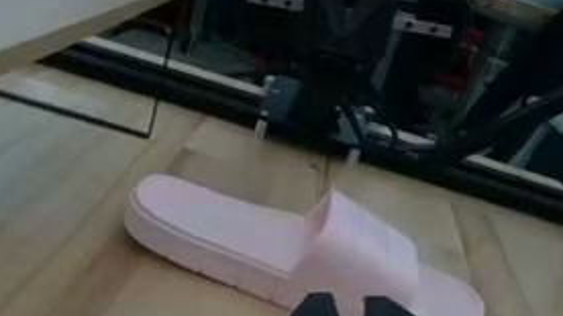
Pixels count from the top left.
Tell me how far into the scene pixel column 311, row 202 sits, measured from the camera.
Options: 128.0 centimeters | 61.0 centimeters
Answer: 61.0 centimeters
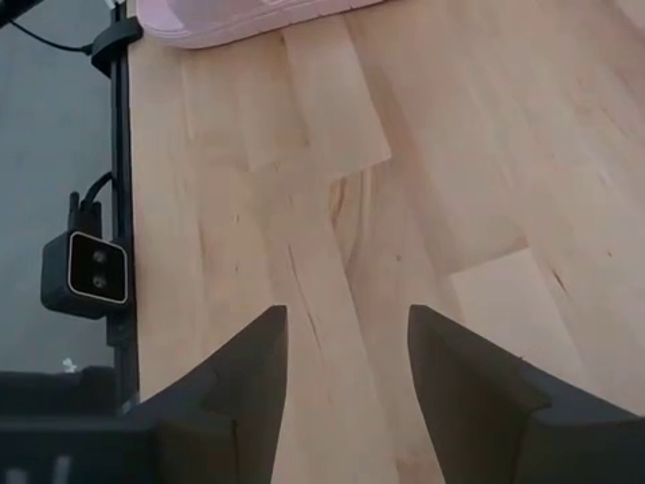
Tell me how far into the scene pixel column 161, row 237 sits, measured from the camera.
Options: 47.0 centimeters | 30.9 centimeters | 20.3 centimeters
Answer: 30.9 centimeters
